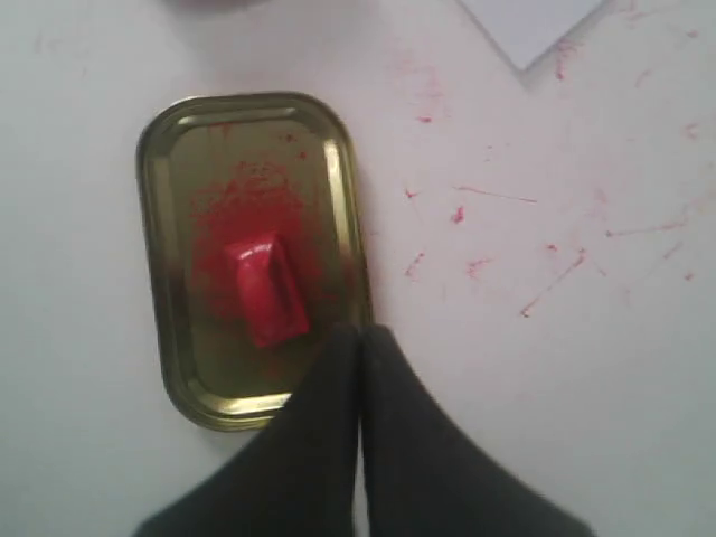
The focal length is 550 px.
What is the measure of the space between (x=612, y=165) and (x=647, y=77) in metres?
0.046

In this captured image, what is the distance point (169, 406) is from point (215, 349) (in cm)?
3.2

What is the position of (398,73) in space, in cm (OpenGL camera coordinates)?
(1.9, 7.7, -24.9)

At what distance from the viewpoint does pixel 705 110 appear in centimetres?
26.8

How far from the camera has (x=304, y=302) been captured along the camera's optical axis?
23.0 centimetres

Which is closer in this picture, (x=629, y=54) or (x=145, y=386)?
(x=145, y=386)

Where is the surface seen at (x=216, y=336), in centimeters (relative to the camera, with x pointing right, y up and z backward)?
(-5.7, -3.7, -22.5)

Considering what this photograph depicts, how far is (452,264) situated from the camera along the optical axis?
0.815ft

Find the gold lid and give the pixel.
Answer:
(185,147)

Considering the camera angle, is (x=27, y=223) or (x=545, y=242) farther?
(x=545, y=242)

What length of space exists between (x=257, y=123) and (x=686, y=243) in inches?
8.12

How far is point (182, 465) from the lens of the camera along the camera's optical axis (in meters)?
0.229

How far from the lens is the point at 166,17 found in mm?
237

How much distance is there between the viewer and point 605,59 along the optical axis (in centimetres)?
26.3

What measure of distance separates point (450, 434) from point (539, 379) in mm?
190

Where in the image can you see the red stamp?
(265, 288)

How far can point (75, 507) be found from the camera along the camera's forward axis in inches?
8.78

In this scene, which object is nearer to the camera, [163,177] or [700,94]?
[163,177]

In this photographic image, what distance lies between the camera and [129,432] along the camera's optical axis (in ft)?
0.744
